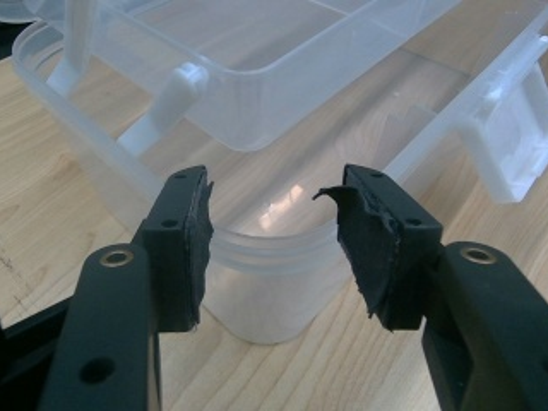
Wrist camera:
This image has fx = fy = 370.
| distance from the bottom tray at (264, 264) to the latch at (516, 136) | 15.8 cm. |
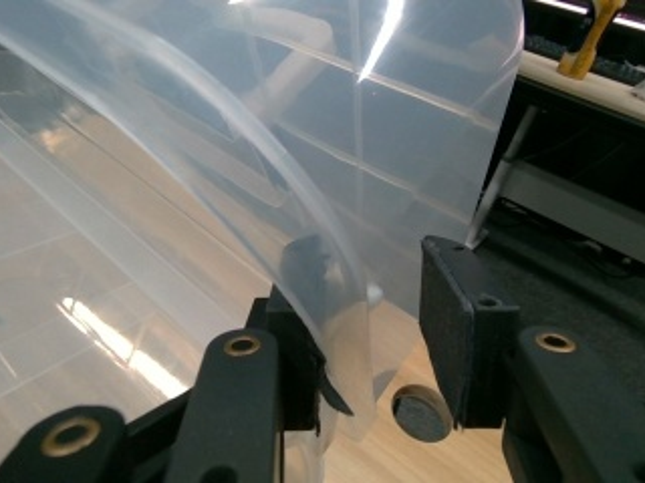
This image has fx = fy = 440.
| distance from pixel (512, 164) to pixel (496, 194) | 11.9 cm. |
